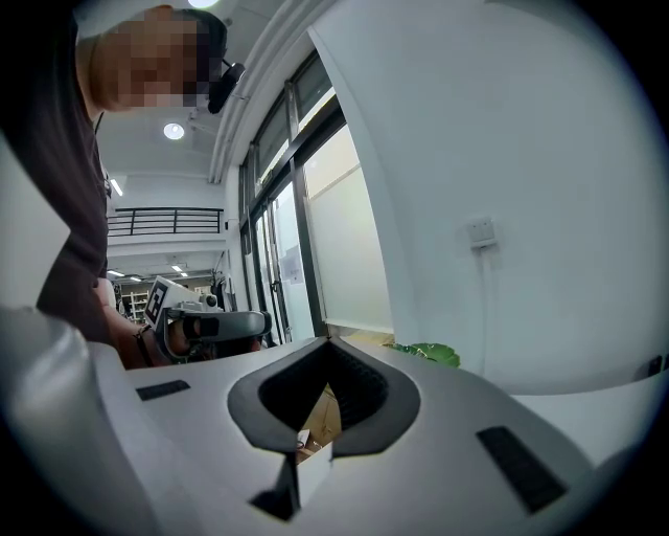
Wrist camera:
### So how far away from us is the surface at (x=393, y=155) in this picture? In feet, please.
1.9 feet.

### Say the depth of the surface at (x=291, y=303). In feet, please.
6.4 feet.

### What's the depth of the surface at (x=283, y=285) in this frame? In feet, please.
6.8 feet.

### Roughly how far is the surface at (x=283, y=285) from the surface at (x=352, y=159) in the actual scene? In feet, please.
5.5 feet.

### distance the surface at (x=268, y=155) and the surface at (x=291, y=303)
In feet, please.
9.1 feet.

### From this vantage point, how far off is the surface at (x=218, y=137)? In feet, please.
8.9 feet.

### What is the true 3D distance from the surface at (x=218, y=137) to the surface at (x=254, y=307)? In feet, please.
13.7 feet.

